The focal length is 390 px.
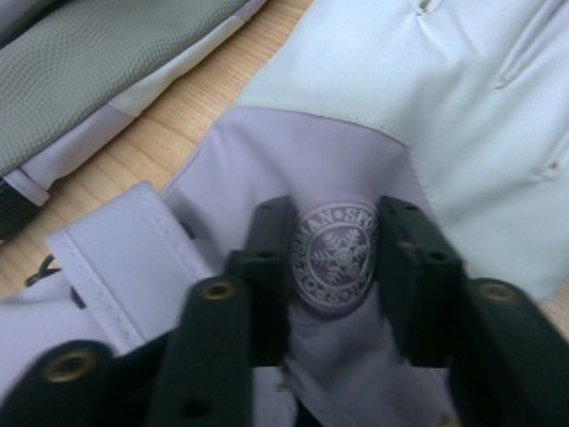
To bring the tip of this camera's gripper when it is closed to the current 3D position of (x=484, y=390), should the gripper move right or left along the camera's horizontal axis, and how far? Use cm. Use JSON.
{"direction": "right", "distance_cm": 1.9}

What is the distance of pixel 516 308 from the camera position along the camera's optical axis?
63 millimetres

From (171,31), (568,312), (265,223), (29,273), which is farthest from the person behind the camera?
(171,31)

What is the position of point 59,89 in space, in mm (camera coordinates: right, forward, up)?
(-84, 146, 46)

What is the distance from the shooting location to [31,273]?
13.8 cm

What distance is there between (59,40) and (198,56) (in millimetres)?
53

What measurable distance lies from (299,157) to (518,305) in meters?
0.06

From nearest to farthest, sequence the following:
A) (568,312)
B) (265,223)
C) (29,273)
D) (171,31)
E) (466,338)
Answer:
(466,338), (265,223), (568,312), (29,273), (171,31)

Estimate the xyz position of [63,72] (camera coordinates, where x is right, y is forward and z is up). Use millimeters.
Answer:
(-84, 148, 54)

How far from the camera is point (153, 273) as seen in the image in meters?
0.08

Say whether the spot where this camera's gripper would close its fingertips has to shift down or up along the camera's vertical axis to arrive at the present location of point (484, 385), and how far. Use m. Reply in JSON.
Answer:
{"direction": "down", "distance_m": 0.018}

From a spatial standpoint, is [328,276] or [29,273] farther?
[29,273]

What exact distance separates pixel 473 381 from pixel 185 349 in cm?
4.6

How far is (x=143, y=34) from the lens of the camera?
0.15 metres

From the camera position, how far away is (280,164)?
99 mm

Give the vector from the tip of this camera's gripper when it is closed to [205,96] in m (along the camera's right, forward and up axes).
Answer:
(-0.045, 0.049, 0.057)

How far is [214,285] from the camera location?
72mm

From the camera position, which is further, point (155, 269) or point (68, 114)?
point (68, 114)

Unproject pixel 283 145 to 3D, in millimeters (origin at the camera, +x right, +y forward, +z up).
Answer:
(0, 99, 18)

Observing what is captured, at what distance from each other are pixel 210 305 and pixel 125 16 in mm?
141

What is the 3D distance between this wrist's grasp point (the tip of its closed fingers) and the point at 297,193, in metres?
0.02

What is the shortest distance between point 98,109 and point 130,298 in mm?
95

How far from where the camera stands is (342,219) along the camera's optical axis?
93 millimetres

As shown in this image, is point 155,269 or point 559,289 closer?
point 155,269

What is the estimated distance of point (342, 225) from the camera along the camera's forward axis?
9.3 centimetres

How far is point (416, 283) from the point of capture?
71 mm
